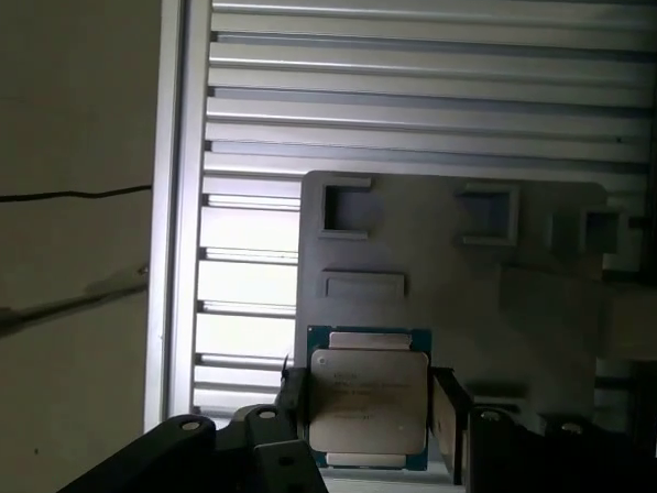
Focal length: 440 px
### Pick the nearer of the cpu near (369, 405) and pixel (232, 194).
the cpu near (369, 405)

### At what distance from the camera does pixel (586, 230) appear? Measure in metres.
0.289 metres

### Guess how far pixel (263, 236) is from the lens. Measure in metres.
0.320 metres

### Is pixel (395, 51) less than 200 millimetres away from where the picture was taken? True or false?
false

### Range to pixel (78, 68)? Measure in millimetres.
1158 millimetres

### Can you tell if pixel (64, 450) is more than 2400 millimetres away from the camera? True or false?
false

